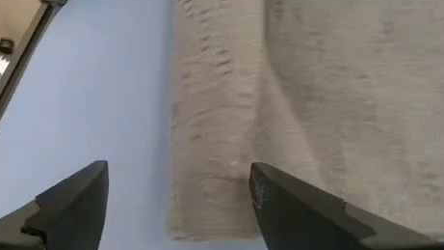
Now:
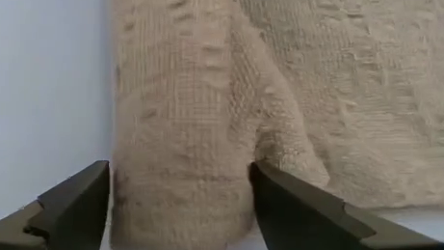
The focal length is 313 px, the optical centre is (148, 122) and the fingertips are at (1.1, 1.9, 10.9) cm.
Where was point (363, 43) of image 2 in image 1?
[366, 99]
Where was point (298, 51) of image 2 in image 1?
[312, 101]
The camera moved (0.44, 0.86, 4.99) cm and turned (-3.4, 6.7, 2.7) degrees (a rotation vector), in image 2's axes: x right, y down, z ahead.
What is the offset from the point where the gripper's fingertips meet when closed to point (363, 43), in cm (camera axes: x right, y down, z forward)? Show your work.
In image 1: (366, 99)
Lens distortion: small
With the camera's turn undone = (366, 99) rotated by (3.4, -6.7, -2.7) degrees = (315, 74)
Disparity in x = 315 - 363 = -48 px
Pixels from centre = 315 - 148 = 167 px
Depth = (focal length × move right - pixels from centre × move ahead) / disparity = (313 × 0.44 - 167 × 4.99) / (-48) = (137.72 - 833.33) / (-48) = -695.61 / (-48) = 14.5 cm
Right of the camera = (x - centre x) × depth / focal length = (363 - 148) × 14.5 / 313 = 10.0 cm
Down from the camera = (y - centre y) × depth / focal length = (43 - 122) × 14.5 / 313 = -3.7 cm
Offset = (right, down, depth) - fingertips = (10.0, -3.7, 14.5) - (1.1, 1.9, 10.9) = (8.9, -5.6, 3.6) cm
Would closing now pinch that exact spot? no
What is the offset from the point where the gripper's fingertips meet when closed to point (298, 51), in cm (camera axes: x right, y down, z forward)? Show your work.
In image 1: (312, 101)
Lens distortion: small
With the camera's turn undone = (312, 101) rotated by (3.4, -6.7, -2.7) degrees = (267, 77)
Disparity in x = 267 - 298 = -31 px
Pixels from centre = 267 - 148 = 119 px
Depth = (focal length × move right - pixels from centre × move ahead) / disparity = (313 × 0.44 - 119 × 4.99) / (-31) = (137.72 - 593.81) / (-31) = -456.09 / (-31) = 14.7 cm
Right of the camera = (x - centre x) × depth / focal length = (298 - 148) × 14.7 / 313 = 7.0 cm
Down from the camera = (y - centre y) × depth / focal length = (51 - 122) × 14.7 / 313 = -3.3 cm
Offset = (right, down, depth) - fingertips = (7.0, -3.3, 14.7) - (1.1, 1.9, 10.9) = (5.9, -5.2, 3.8) cm
Would closing now pinch that exact spot? no
